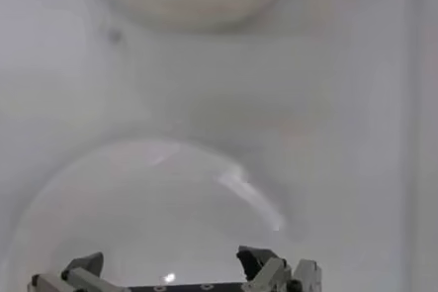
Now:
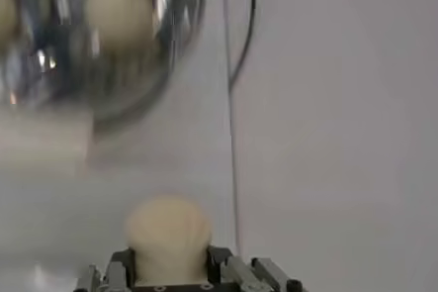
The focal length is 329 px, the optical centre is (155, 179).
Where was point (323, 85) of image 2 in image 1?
out of view
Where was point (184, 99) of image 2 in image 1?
out of view
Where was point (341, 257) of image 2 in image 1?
out of view
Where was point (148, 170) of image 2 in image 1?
[329, 17]
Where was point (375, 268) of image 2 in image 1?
out of view
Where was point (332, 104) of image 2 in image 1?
out of view
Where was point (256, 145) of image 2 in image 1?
out of view
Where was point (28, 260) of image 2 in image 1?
[184, 116]
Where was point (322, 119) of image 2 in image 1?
out of view
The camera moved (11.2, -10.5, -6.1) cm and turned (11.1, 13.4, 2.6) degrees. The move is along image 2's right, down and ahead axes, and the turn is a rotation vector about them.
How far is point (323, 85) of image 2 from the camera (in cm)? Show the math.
Match in image 1: out of view, so can't triangulate
Estimated depth ≈ 59.3 cm
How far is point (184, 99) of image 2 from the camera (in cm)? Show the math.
Match in image 1: out of view, so can't triangulate
Estimated depth ≈ 57.0 cm
